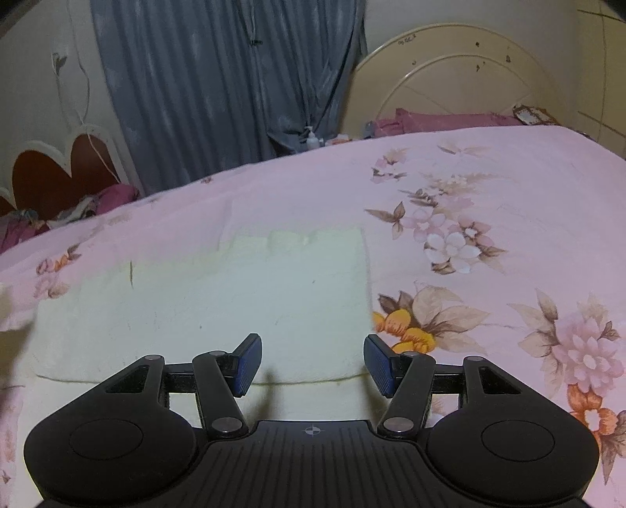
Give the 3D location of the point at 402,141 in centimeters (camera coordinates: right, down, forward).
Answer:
(16.6, -24.2, 48.4)

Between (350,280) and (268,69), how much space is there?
141.8cm

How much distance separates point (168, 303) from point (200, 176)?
1.439 m

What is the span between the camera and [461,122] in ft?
4.402

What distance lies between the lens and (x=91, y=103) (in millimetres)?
1102

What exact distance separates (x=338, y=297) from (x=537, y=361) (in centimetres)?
17.8

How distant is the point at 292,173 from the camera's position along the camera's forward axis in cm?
43.9

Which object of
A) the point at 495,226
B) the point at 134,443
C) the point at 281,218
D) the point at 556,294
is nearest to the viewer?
the point at 134,443

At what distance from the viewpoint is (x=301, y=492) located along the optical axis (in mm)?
40

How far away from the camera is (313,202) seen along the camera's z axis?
372 millimetres

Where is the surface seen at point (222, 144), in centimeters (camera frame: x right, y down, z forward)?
(-48.8, -68.8, 141.5)

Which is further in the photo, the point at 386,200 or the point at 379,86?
the point at 379,86

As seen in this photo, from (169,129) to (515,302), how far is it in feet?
5.358

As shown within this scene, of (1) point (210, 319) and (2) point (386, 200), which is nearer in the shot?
(1) point (210, 319)

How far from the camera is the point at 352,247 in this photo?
292 millimetres

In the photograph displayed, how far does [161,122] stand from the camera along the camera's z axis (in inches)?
49.19

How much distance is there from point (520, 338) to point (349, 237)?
0.197 metres

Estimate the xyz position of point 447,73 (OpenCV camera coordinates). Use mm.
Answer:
(784, -1157, 1273)

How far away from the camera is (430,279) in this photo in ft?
0.823

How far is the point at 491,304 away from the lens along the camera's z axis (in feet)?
0.706

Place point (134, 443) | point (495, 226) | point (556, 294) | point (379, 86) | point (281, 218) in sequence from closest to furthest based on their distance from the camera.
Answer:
point (134, 443)
point (556, 294)
point (495, 226)
point (281, 218)
point (379, 86)

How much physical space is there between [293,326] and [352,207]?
186 millimetres

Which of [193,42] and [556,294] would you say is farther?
[193,42]
